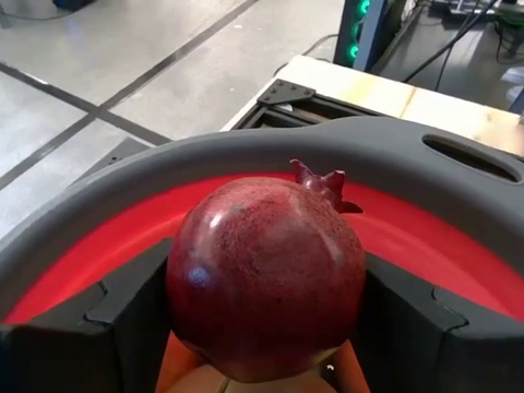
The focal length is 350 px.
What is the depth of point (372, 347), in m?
0.082
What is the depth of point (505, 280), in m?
0.115
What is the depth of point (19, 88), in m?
2.056
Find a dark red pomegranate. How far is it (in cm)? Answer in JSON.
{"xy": [268, 263], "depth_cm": 7.3}
